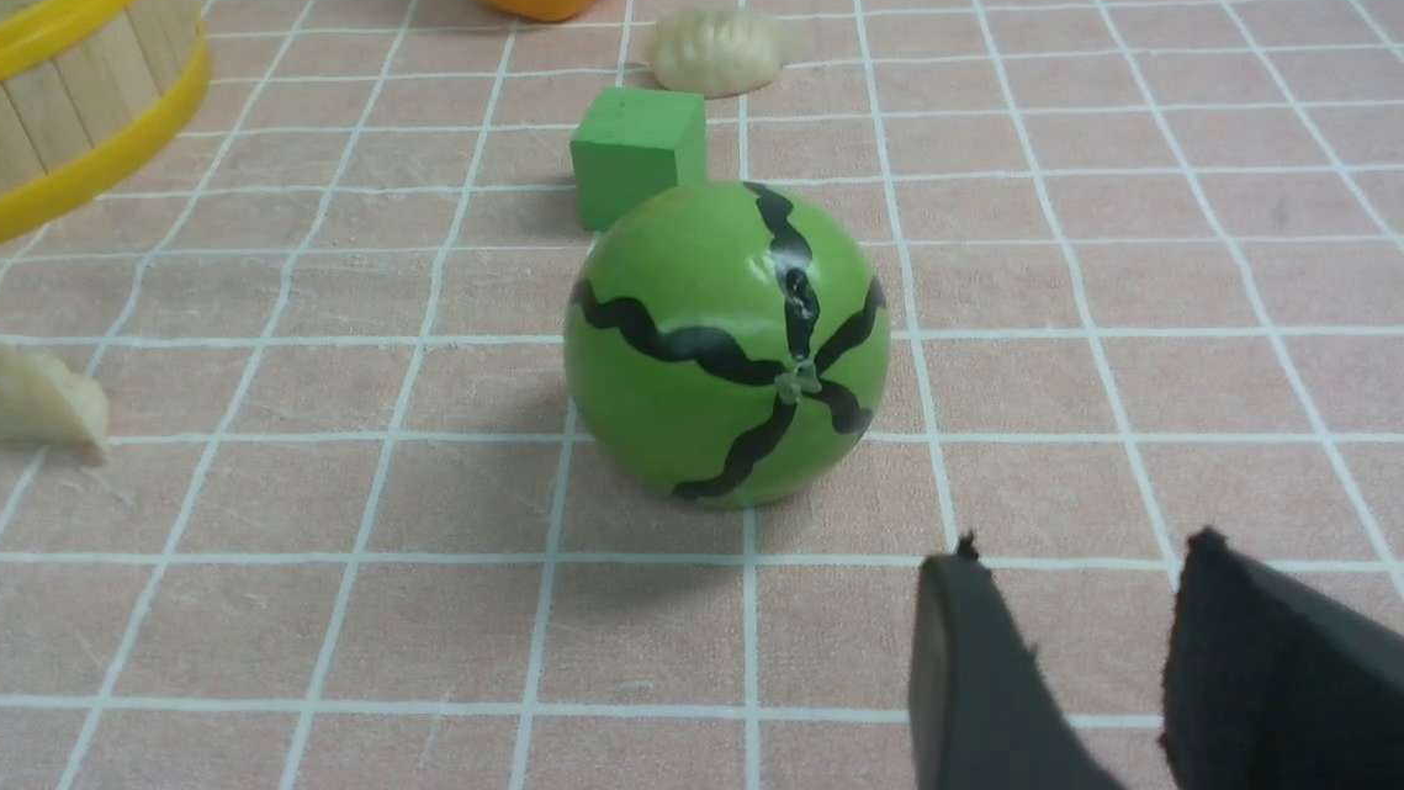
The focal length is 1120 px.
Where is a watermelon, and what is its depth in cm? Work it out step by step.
Pixel: (727, 311)
Edges: (563, 344), (889, 344)
Size in pixels = 889 − 563 = 326 px
Physical size ≈ 7.2 cm
Depth = focal length × physical size / size in pixels = 1120 × 7.2 / 326 = 24.7 cm
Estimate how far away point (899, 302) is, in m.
0.33
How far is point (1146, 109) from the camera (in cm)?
39.2
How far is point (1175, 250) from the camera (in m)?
0.34
